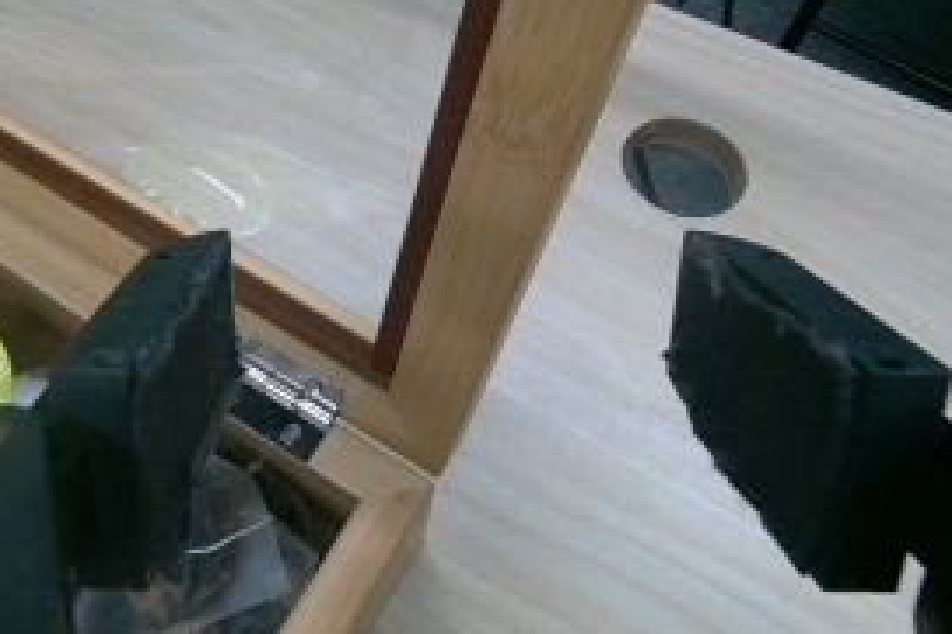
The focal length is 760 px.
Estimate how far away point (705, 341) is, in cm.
9.1
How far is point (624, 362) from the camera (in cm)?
26.6
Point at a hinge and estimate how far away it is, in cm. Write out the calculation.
Position in the image: (288, 404)
Edges: (257, 431), (297, 365)
Size in the image = √((297 − 257)² + (431 − 365)²) = 77 px
Actual size ≈ 1.9 cm
Distance = focal length × actual size ÷ size in the image = 760 × 1.9 ÷ 77 = 18.8 cm
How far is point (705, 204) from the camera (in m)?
0.305
